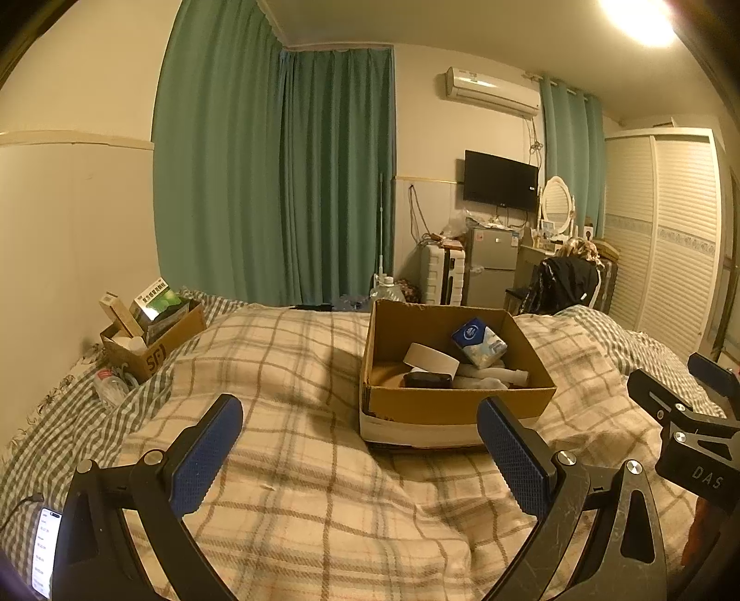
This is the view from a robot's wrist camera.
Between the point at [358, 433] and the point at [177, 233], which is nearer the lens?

I'd say the point at [358, 433].

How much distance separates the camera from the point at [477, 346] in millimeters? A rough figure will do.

Approximately 370 mm.

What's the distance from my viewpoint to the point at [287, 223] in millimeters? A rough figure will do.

I'd estimate 2153 mm.

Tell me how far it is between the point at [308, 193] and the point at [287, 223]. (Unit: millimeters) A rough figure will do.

The distance is about 300 mm.

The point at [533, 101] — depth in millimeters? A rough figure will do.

Close to 1553 mm.

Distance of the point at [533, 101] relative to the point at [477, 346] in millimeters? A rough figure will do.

Estimated: 2589 mm.

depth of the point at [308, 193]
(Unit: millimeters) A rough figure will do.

That's 2132 mm.

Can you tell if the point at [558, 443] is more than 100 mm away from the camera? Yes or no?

Yes.

